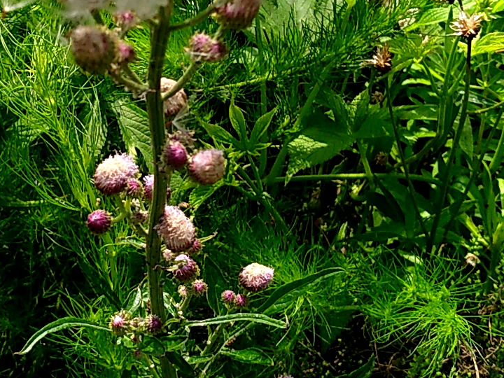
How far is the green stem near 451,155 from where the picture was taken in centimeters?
57.6 cm.

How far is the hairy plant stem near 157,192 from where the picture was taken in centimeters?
40.2 cm.

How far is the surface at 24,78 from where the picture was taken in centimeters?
57.3 cm.

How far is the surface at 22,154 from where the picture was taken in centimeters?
58.4 cm.

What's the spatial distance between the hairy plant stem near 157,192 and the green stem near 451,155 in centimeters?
21.5 cm.

